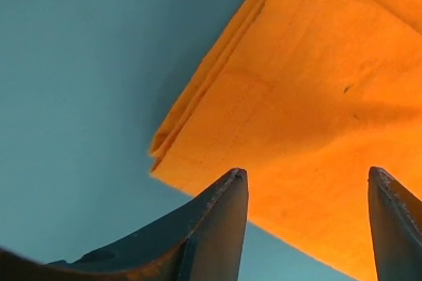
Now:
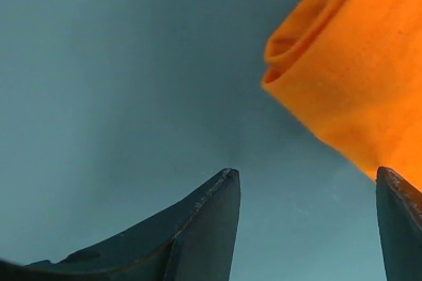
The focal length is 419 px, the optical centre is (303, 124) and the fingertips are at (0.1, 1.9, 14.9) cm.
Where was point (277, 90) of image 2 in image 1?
[160, 173]
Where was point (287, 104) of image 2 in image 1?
[171, 186]
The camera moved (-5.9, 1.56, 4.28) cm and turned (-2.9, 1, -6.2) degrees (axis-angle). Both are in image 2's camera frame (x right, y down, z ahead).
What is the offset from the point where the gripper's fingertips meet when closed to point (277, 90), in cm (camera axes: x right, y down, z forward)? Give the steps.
Match in image 1: (160, 173)
Lens distortion: small
With the camera's turn undone = (160, 173) rotated by (2.9, -1, 6.2) degrees = (149, 136)
Parallax in x = 149 − 277 = -128 px
Pixels from centre = 149 − 303 = -154 px
Depth = (focal length × move right − pixels from centre × move ahead) / parallax = (419 × (-5.9) − (-154) × 4.28) / (-128) = (-2472.1 − (-659.12)) / (-128) = -1812.98 / (-128) = 14.2 cm
Right of the camera = (x − centre x) × depth / focal length = (277 − 303) × 14.2 / 419 = -0.9 cm
Down from the camera = (y − centre y) × depth / focal length = (90 − 124) × 14.2 / 419 = -1.2 cm
From the fingertips = (right, down, depth) − fingertips = (-0.9, -1.2, 14.2) − (0.1, 1.9, 14.9) = (-1.0, -3.1, -0.7) cm
Between the fingers? no
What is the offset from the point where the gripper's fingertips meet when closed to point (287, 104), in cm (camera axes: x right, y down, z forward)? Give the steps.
Match in image 1: (171, 186)
Lens distortion: small
With the camera's turn undone = (171, 186) rotated by (2.9, -1, 6.2) degrees = (159, 150)
Parallax in x = 159 − 287 = -128 px
Pixels from centre = 159 − 303 = -144 px
Depth = (focal length × move right − pixels from centre × move ahead) / parallax = (419 × (-5.9) − (-144) × 4.28) / (-128) = (-2472.1 − (-616.32)) / (-128) = -1855.78 / (-128) = 14.5 cm
Right of the camera = (x − centre x) × depth / focal length = (287 − 303) × 14.5 / 419 = -0.6 cm
Down from the camera = (y − centre y) × depth / focal length = (104 − 124) × 14.5 / 419 = -0.7 cm
From the fingertips = (right, down, depth) − fingertips = (-0.6, -0.7, 14.5) − (0.1, 1.9, 14.9) = (-0.7, -2.6, -0.4) cm
Between the fingers? no
